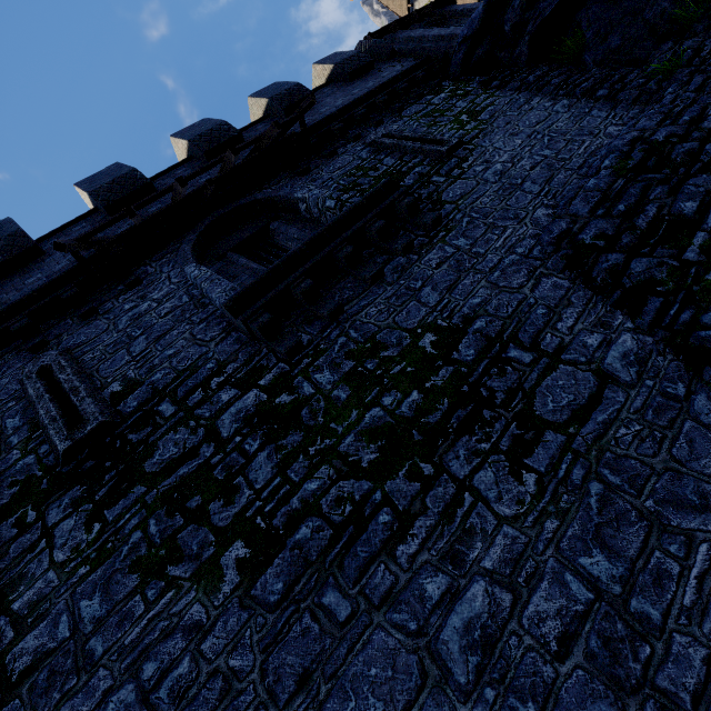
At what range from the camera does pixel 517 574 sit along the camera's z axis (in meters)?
3.18

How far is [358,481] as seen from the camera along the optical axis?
13.0 feet

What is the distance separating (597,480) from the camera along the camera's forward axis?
11.6 ft

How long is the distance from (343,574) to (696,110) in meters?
9.72

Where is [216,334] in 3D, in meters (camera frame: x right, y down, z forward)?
(-2.34, -0.35, 5.97)

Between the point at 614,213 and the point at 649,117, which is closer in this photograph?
the point at 614,213

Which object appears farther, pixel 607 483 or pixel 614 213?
pixel 614 213

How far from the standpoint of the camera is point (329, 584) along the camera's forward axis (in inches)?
134

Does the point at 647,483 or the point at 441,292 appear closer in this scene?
the point at 647,483

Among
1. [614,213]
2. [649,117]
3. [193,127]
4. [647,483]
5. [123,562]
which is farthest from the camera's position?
[193,127]

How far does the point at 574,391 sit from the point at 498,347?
103cm

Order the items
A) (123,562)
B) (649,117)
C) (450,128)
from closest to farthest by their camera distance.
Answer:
(123,562), (649,117), (450,128)

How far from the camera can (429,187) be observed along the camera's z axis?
7.65 metres

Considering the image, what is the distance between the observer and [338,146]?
9.98 meters

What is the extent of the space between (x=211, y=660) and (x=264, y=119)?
523 inches

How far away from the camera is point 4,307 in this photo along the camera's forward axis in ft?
22.9

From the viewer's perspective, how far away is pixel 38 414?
18.0ft

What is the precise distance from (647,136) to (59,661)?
11252 mm

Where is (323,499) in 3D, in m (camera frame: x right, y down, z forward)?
(-0.35, 1.59, 3.92)

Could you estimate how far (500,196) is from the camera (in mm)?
6930

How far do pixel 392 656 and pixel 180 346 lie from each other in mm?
5162

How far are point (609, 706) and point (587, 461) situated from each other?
1.88 m

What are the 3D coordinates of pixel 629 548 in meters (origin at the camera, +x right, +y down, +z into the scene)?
(2.42, 1.71, 3.15)
